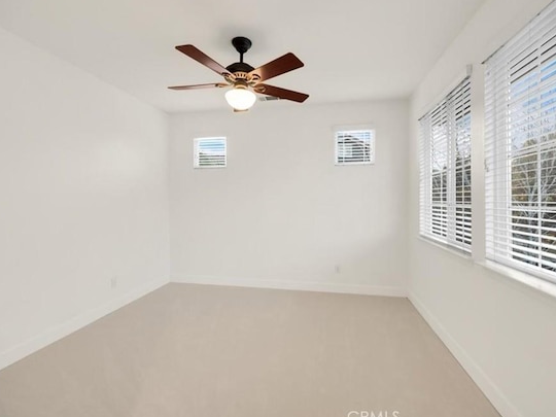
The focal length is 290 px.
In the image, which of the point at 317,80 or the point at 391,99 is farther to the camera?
the point at 391,99

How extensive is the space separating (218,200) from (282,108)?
1657 mm

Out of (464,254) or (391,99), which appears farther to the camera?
(391,99)

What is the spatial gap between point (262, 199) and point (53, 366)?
2894 millimetres

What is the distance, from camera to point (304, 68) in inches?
115

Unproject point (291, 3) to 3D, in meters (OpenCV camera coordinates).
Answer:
(0.09, -1.38, 1.96)

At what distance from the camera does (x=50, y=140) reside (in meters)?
2.67

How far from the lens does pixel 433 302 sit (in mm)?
2940

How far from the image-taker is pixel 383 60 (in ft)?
9.14

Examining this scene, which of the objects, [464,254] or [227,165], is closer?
[464,254]

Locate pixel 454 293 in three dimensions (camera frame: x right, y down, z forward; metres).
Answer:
(1.46, 0.71, 2.44)

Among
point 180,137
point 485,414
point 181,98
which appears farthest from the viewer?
point 180,137

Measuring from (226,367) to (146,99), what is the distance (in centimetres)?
339

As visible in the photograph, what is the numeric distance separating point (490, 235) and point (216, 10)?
2.40 meters

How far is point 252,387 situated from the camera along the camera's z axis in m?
2.02

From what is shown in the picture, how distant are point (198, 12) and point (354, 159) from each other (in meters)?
2.69

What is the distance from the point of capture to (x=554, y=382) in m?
1.36

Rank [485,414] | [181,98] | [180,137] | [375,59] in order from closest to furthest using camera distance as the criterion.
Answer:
[485,414] < [375,59] < [181,98] < [180,137]

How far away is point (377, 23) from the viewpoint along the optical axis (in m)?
2.19

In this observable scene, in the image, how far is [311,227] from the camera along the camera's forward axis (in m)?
4.20

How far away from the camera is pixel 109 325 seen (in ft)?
9.87

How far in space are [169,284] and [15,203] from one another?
2467 mm

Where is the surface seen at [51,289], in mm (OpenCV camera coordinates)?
(-2085, 749, 2703)
